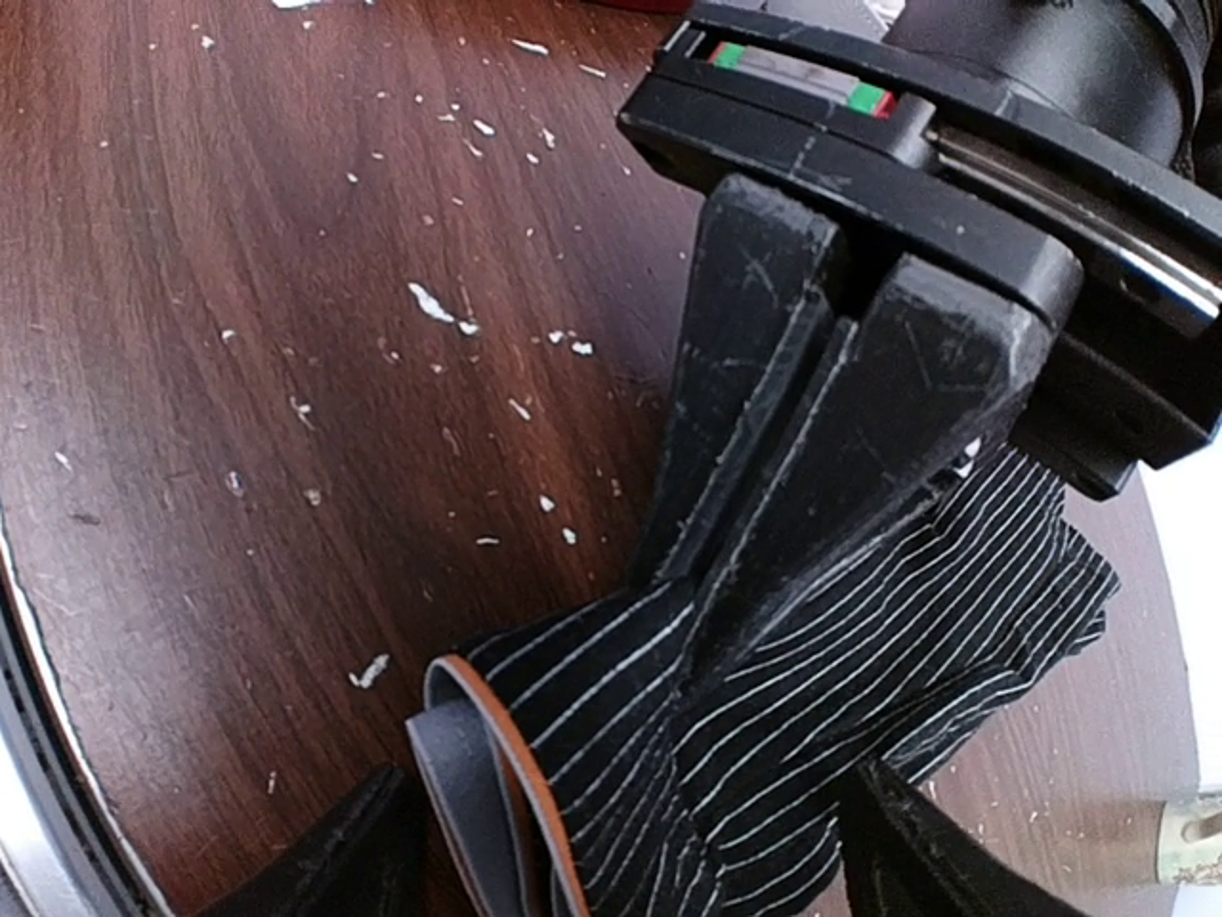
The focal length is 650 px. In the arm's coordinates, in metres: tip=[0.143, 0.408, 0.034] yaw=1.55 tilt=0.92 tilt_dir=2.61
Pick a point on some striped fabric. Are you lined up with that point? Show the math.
Striped fabric: at (676, 803)
Going straight down, the gripper lands at: (630, 803)
Offset right in the picture ≈ 0.008 m
Offset up in the picture ≈ -0.001 m
Picture right, in the arm's axes = (cos(yaw), sin(yaw)) = (cos(1.55), sin(1.55)) = (0.021, 1.000)
Picture up, in the arm's axes = (-sin(yaw), cos(yaw)) = (-1.000, 0.021)
Move = offset right × picture right + offset up × picture up = 0.008 × (0.021, 1.000) + (-0.001) × (-1.000, 0.021) = (0.001, 0.008) m
New position = tip + move = (0.143, 0.408) + (0.001, 0.008) = (0.144, 0.416) m
Distance to move = √(0.001² + 0.008²) = 0.008 m
Lined up (within 0.02 m)? 0.008 < 0.02, so yes
